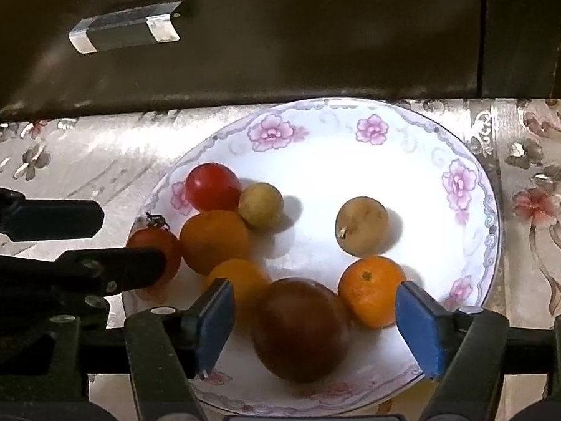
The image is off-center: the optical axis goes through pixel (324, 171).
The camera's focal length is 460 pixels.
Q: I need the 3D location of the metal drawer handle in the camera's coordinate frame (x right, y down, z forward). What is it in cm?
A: -12.4, -9.8, 26.9
